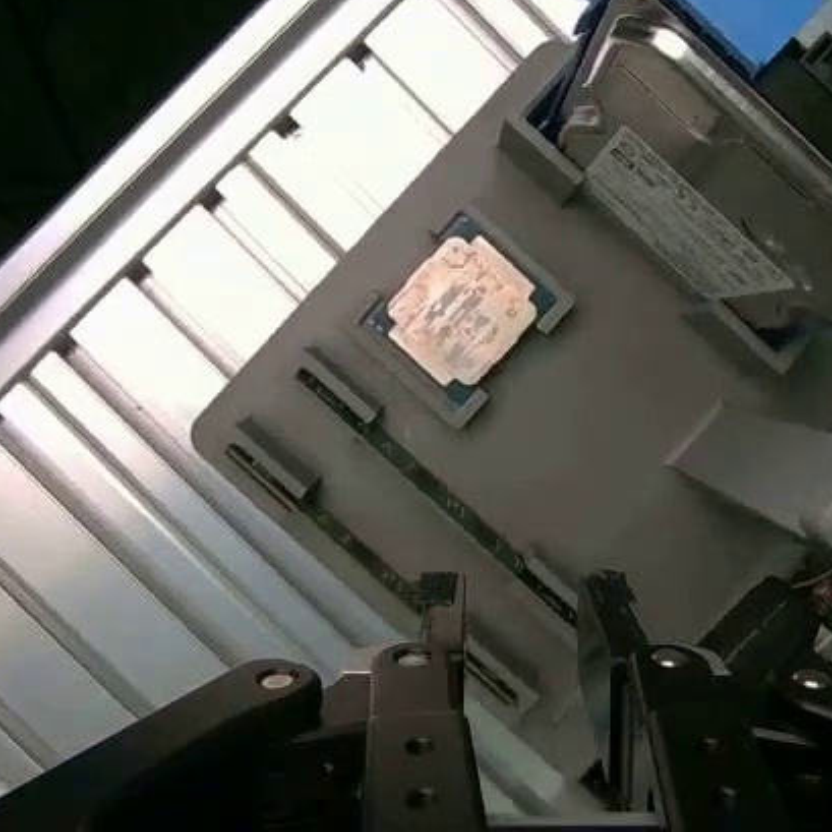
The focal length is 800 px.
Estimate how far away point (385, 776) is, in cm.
7.9
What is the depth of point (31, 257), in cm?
30.4
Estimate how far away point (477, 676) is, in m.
0.29
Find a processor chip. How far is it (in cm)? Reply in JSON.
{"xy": [464, 308], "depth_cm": 28.6}
